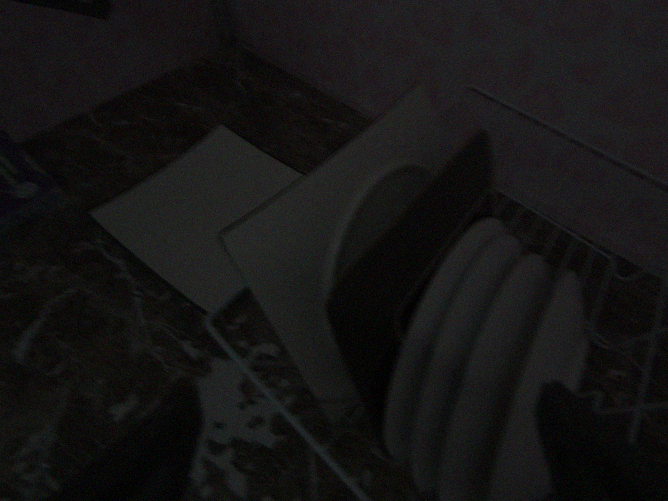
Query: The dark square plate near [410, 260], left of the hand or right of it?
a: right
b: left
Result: a
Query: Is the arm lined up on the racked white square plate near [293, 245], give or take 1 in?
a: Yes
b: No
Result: b
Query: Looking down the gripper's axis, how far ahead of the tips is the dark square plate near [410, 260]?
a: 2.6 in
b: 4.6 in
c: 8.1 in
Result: b
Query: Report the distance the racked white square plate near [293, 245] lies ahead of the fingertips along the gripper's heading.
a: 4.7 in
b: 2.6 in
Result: a
